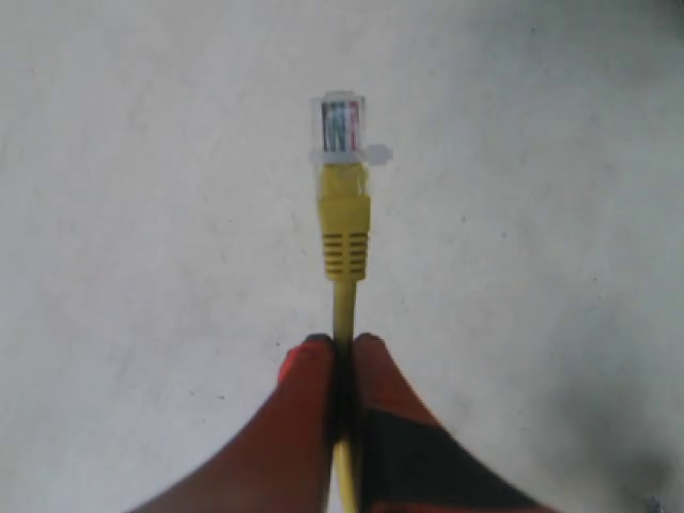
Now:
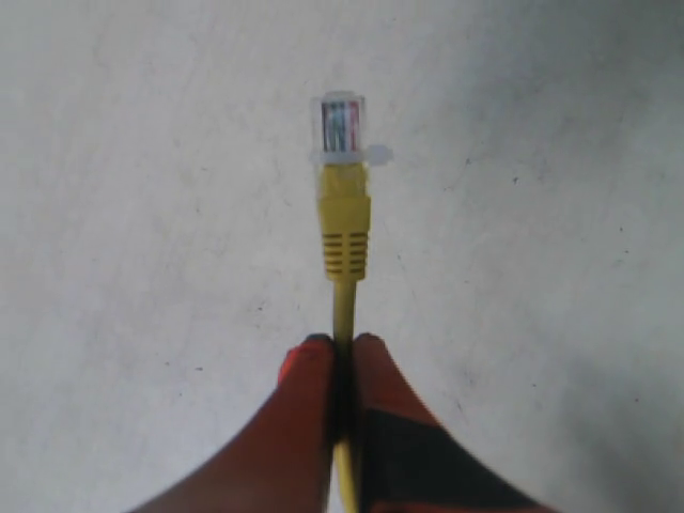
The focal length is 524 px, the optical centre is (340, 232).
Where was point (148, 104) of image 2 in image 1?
[178, 161]
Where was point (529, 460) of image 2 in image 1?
[512, 477]
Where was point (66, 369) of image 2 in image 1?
[97, 398]
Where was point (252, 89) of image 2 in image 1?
[273, 151]
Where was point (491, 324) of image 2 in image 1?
[480, 360]
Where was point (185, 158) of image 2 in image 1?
[211, 210]
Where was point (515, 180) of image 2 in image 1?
[502, 236]
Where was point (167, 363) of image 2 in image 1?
[191, 393]
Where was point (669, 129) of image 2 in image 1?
[631, 197]
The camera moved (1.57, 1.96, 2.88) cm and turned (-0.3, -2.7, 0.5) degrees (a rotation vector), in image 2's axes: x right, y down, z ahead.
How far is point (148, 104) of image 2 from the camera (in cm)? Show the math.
Same point in image 1: (178, 161)
Lens distortion: small
With the camera's turn undone = (178, 161) rotated by (0.3, 2.7, -0.5) degrees = (204, 160)
Shift in x = 204 − 148 = 56 px
Pixels from centre = 204 − 340 = -136 px
Depth = (focal length × move right − pixels from centre × move ahead) / shift = (524 × 1.57 − (-136) × 2.88) / 56 = (822.68 − (-391.68)) / 56 = 1214.36 / 56 = 21.7 cm
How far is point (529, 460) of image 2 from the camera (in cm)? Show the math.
Same point in image 1: (512, 477)
Lens distortion: small
With the camera's turn undone = (512, 477) rotated by (0.3, 2.7, -0.5) degrees = (542, 476)
Shift in y = 476 − 460 = 16 px
Pixels from centre = 476 − 232 = 244 px
Depth = (focal length × move down − pixels from centre × move ahead) / shift = (524 × 1.96 − 244 × 2.88) / 16 = (1027.04 − 702.72) / 16 = 324.32 / 16 = 20.3 cm
